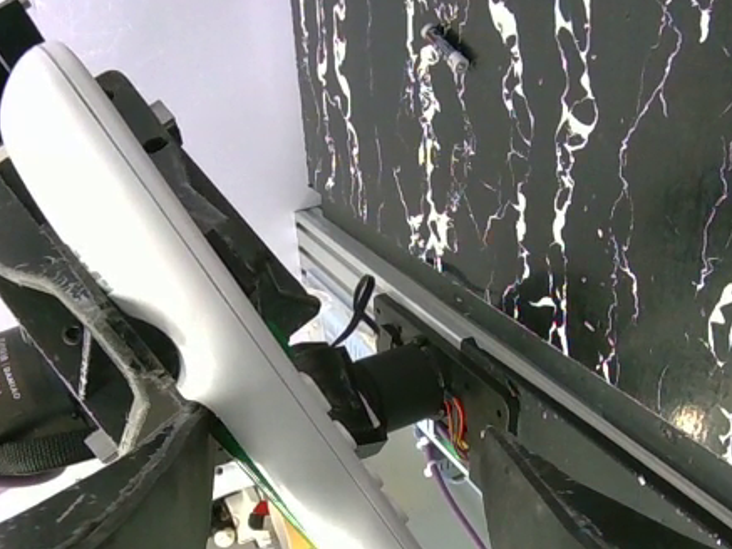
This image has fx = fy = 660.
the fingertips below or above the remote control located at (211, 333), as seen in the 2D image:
below
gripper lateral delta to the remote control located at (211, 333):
left 2.7 centimeters
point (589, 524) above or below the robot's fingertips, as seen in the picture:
below
